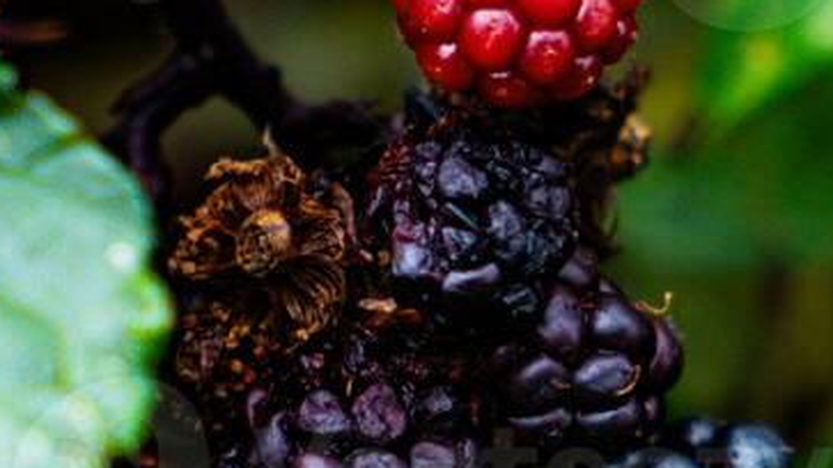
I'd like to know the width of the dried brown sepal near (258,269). 1.3 cm
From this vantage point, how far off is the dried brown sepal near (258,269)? 21.9 cm
